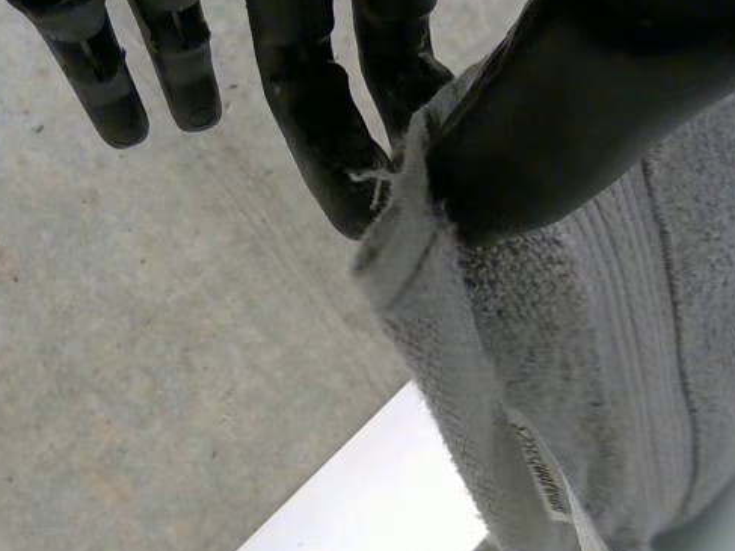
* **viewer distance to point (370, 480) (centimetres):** 59.3
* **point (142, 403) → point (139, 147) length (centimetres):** 28.4
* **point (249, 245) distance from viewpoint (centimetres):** 70.8
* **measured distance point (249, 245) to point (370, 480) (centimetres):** 30.5
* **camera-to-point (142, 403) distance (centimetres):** 63.6
